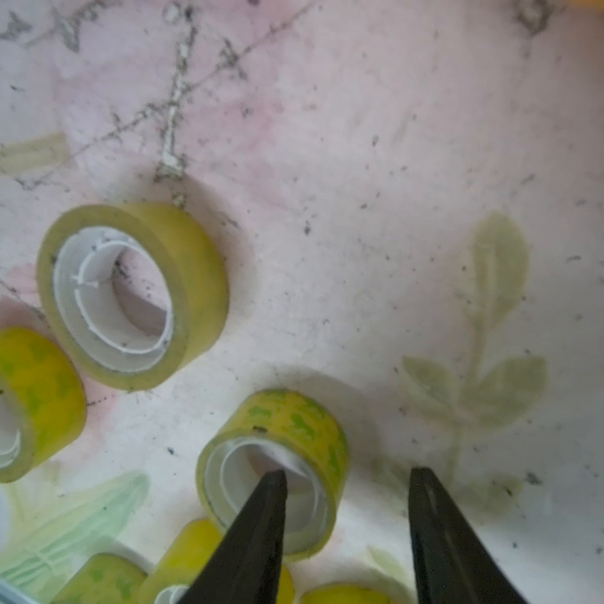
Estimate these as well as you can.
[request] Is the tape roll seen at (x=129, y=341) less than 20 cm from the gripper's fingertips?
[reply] Yep.
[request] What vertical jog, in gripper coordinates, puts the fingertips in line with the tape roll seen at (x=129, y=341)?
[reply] 3.4 cm up.
